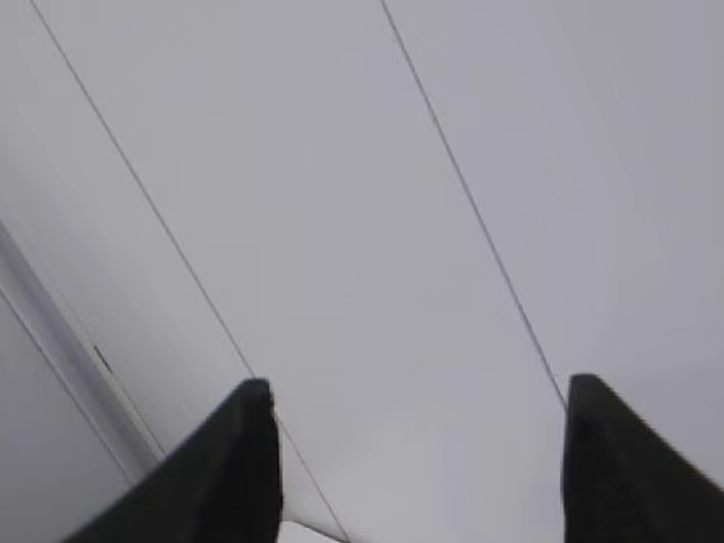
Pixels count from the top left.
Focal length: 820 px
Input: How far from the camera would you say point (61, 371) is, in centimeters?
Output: 109.3 cm
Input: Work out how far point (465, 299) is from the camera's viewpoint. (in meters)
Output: 0.432 m
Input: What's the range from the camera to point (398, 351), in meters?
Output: 0.519 m
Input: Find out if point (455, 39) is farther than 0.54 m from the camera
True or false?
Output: false
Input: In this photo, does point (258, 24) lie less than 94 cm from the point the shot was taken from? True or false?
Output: true
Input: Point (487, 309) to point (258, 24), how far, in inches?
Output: 7.4 in
